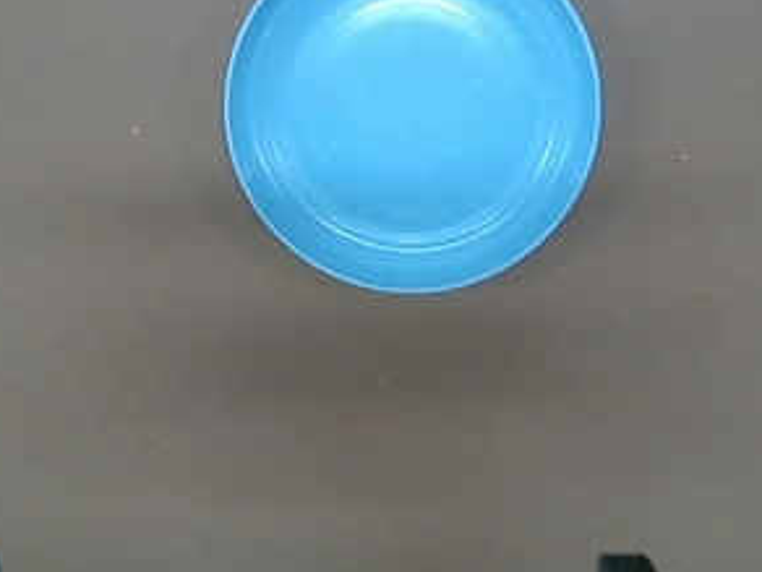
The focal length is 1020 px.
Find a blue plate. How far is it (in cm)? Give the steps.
Position in the image: (413, 90)
Edges: (228, 105), (598, 105)
Size in pixels = 598 - 228 = 370 px
True size ≈ 19.4 cm
Distance = focal length × true size / size in pixels = 1020 × 19.4 / 370 = 53.5 cm
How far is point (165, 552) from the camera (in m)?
0.62
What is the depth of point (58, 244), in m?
0.58
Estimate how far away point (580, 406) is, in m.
0.59
